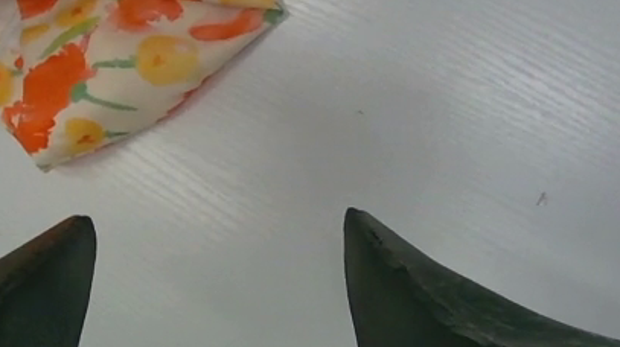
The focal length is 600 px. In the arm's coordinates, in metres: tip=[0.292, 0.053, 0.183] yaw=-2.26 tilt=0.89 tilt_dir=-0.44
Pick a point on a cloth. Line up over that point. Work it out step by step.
Cloth: at (78, 46)
Where the gripper would land: (323, 180)
Gap right in the image ≈ -0.118 m
Gap up in the image ≈ 0.069 m
Image right, in the arm's axes = (cos(yaw), sin(yaw)) = (cos(-2.26), sin(-2.26)) = (-0.636, -0.772)
Image up, in the arm's axes = (-sin(yaw), cos(yaw)) = (0.772, -0.636)
Move = gap right × image right + gap up × image up = -0.118 × (-0.636, -0.772) + 0.069 × (0.772, -0.636) = (0.128, 0.047) m
Goal = tip + move = (0.292, 0.053) + (0.128, 0.047) = (0.420, 0.100) m
Length of the move = √(0.128² + 0.047²) = 0.136 m
Already lined up (within 0.02 m)? 0.136 ≥ 0.02, so no
